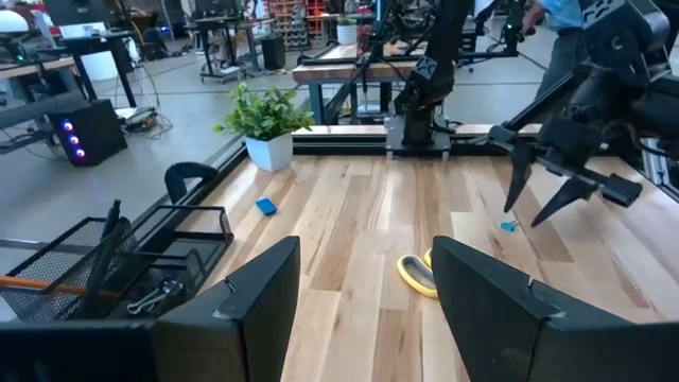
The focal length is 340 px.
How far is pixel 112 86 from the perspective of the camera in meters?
3.853

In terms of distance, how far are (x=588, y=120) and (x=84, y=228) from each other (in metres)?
0.543

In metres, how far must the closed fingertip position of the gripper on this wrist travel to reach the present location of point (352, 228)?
0.381

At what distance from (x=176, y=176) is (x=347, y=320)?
1.445ft

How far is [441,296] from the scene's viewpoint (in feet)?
0.322

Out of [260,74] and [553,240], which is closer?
[553,240]

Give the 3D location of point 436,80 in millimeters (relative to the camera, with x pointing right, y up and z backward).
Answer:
(169, 203, -612)

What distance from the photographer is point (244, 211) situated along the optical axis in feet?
1.809

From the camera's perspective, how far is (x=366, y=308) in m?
0.363

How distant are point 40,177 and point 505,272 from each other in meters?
3.783

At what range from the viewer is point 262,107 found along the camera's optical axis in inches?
24.17

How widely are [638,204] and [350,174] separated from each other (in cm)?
44.0

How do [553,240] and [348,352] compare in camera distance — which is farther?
[553,240]

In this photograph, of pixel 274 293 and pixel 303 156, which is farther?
pixel 303 156

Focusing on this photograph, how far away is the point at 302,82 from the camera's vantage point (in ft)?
5.443

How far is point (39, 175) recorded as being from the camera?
288.0cm

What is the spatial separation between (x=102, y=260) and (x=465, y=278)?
0.354 metres

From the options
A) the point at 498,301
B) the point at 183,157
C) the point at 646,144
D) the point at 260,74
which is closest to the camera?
the point at 498,301

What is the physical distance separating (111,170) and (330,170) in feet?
9.646

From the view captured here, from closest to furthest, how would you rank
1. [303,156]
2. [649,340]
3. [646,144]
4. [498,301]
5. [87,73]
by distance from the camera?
[649,340]
[498,301]
[646,144]
[303,156]
[87,73]

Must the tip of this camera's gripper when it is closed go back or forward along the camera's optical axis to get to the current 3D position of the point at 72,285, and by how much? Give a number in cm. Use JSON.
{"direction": "forward", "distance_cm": 17.4}

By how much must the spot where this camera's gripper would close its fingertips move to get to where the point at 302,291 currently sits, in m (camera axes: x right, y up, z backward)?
(-0.054, -0.092, -0.282)

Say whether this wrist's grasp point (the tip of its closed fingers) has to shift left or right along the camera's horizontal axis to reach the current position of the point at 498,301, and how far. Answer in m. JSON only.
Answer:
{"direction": "right", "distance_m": 0.023}

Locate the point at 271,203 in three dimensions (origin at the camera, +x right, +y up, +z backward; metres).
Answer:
(-0.114, -0.015, -0.555)

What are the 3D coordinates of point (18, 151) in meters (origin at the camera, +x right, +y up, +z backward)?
(-3.258, 0.430, -3.431)

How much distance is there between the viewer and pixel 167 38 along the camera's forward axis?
5.240 meters

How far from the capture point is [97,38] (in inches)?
135.51
